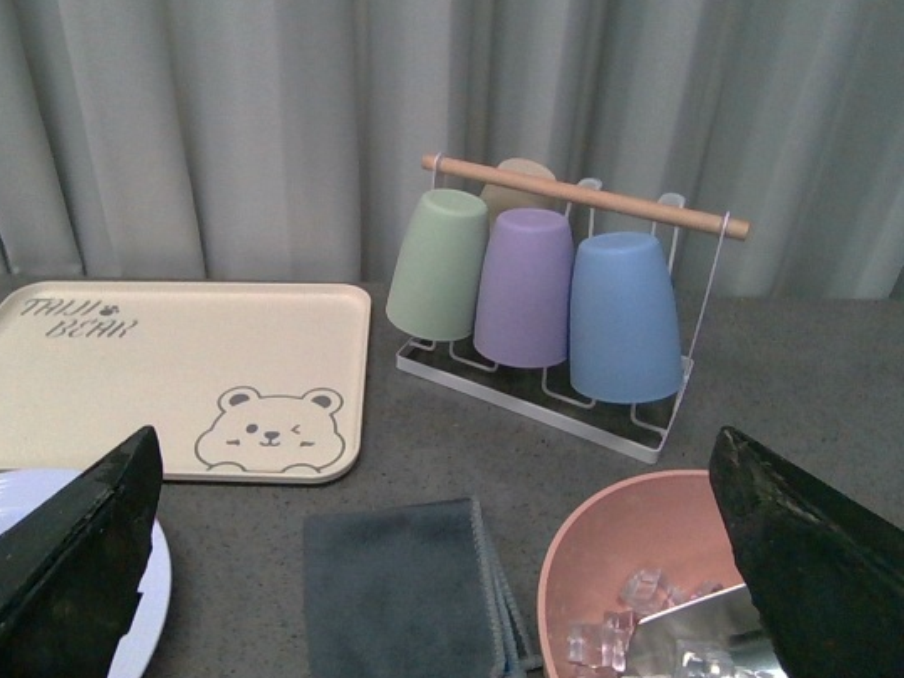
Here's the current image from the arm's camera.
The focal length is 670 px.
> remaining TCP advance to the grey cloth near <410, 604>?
0.170 metres
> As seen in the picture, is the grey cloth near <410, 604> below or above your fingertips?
below
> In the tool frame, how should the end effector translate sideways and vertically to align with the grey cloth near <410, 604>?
0.016 metres to the right; 0.284 metres down
